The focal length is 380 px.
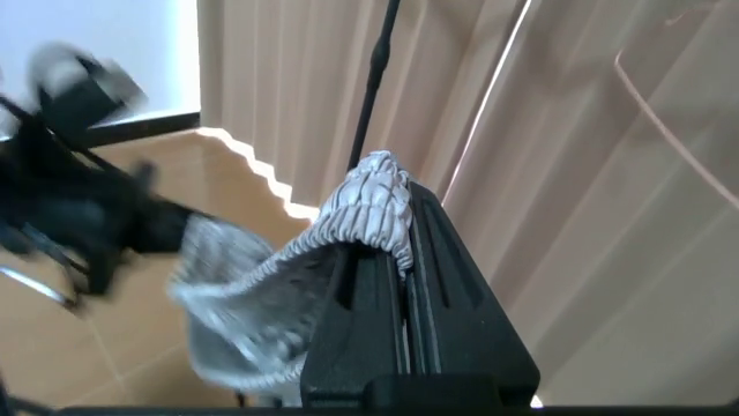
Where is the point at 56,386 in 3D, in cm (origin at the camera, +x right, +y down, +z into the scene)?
(-74.9, 42.0, 88.6)

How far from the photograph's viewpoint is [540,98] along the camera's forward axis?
759 millimetres

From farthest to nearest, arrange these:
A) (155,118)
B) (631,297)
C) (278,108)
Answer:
(155,118) > (278,108) > (631,297)

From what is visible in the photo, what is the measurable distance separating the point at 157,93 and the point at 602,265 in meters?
1.850

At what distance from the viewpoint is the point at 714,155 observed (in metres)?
0.633

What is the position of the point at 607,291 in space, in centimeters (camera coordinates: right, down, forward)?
(53.3, 18.0, 83.0)

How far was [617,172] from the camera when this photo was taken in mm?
728

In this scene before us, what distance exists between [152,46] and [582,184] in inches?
67.08

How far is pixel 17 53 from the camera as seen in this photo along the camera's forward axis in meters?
1.346

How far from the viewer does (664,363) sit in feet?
2.694

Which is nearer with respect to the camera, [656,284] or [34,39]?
[656,284]

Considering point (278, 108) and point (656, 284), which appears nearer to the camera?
point (656, 284)

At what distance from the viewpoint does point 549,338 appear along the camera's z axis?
0.973m

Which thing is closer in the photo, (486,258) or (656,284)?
(656,284)

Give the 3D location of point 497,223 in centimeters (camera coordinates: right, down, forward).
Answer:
(32.0, 3.2, 93.3)

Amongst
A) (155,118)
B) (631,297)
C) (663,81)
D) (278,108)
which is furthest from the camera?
(155,118)

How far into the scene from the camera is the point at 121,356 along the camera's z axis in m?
0.957

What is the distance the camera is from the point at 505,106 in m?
0.802

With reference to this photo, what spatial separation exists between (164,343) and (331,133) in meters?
0.759

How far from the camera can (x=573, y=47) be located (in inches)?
27.22

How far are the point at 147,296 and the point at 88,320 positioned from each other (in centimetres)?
15.1

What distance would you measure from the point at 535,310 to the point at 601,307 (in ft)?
0.511

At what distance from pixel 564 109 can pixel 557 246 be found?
1.018 ft
